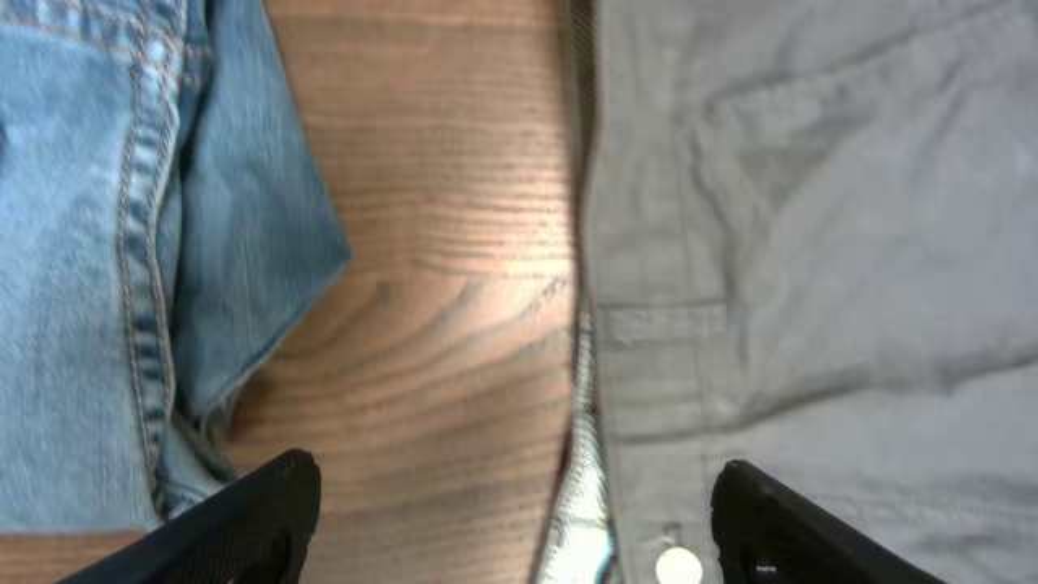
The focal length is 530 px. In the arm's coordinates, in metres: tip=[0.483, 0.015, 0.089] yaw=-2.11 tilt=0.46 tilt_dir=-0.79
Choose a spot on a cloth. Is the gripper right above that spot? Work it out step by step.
Cloth: at (174, 252)
Going straight down, the gripper lands at: (485, 383)
Gap right in the picture ≈ -0.088 m
Gap up in the picture ≈ 0.043 m
Picture right, in the arm's axes = (cos(yaw), sin(yaw)) = (cos(-2.11), sin(-2.11)) = (-0.513, -0.858)
Picture up, in the arm's axes = (-sin(yaw), cos(yaw)) = (0.858, -0.513)
Move = gap right · picture right + gap up · picture up = -0.088 · (-0.513, -0.858) + 0.043 · (0.858, -0.513) = (0.082, 0.053) m
Target = tip + move = (0.483, 0.015) + (0.082, 0.053) = (0.565, 0.068) m
Distance to move = √(0.082² + 0.053²) = 0.098 m
Lined up (within 0.02 m)? 0.098 ≥ 0.02, so no
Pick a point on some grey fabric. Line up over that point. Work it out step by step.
Grey fabric: at (813, 193)
Going straight down, the gripper lands at: (485, 383)
Gap right in the picture ≈ 0.127 m
Gap up in the picture ≈ 0.072 m
Picture right, in the arm's axes = (cos(yaw), sin(yaw)) = (cos(-2.11), sin(-2.11)) = (-0.513, -0.858)
Picture up, in the arm's axes = (-sin(yaw), cos(yaw)) = (0.858, -0.513)
Move = gap right · picture right + gap up · picture up = 0.127 · (-0.513, -0.858) + 0.072 · (0.858, -0.513) = (-0.003, -0.146) m
Target = tip + move = (0.483, 0.015) + (-0.003, -0.146) = (0.480, -0.131) m
Distance to move = √((-0.003)² + (-0.146)²) = 0.146 m
Lined up to begin with (within 0.02 m)? 0.146 ≥ 0.02, so no
